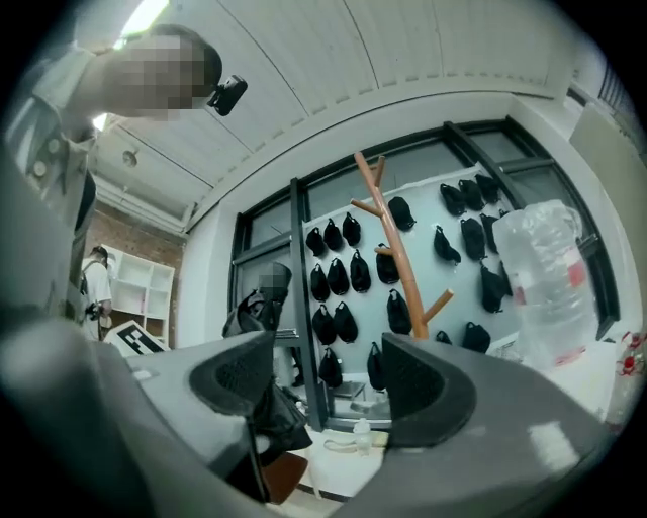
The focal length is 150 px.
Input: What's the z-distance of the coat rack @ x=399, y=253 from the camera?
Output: Approx. 34 centimeters.
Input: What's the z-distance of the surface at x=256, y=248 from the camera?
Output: Approx. 145 centimeters.
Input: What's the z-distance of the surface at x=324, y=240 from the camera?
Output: Approx. 119 centimeters.
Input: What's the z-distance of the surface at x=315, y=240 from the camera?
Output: Approx. 119 centimeters.
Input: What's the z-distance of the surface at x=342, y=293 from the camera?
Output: Approx. 103 centimeters.
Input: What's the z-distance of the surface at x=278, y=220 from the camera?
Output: Approx. 168 centimeters.
